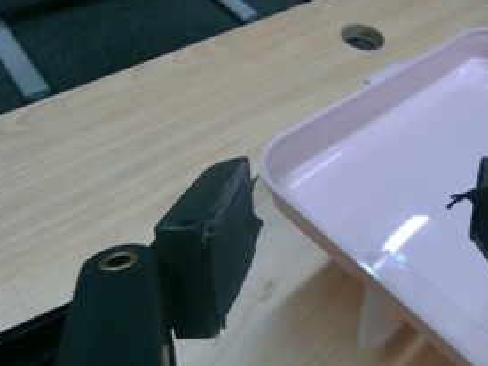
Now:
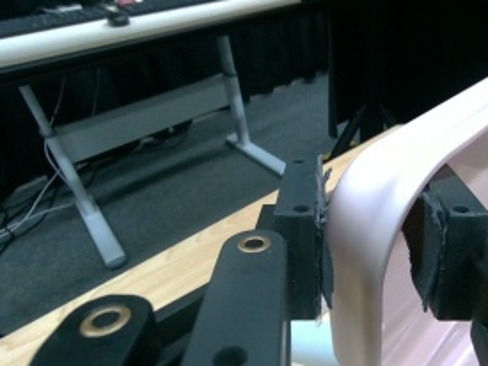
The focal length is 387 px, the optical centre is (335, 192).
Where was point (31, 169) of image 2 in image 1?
out of view
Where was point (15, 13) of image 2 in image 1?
out of view
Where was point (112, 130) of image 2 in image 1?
out of view
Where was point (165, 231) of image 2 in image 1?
[101, 67]
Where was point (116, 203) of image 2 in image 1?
[30, 22]
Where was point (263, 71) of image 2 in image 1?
out of view
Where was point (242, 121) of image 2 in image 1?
out of view
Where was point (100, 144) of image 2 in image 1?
out of view
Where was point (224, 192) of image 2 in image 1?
[173, 31]
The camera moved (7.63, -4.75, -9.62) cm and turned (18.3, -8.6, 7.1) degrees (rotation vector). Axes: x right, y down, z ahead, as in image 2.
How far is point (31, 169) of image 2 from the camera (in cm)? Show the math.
Same point in image 1: out of view, so can't triangulate
Estimated depth ≈ 174.3 cm
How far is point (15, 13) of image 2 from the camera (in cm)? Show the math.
Same point in image 1: out of view, so can't triangulate
Estimated depth ≈ 135.7 cm
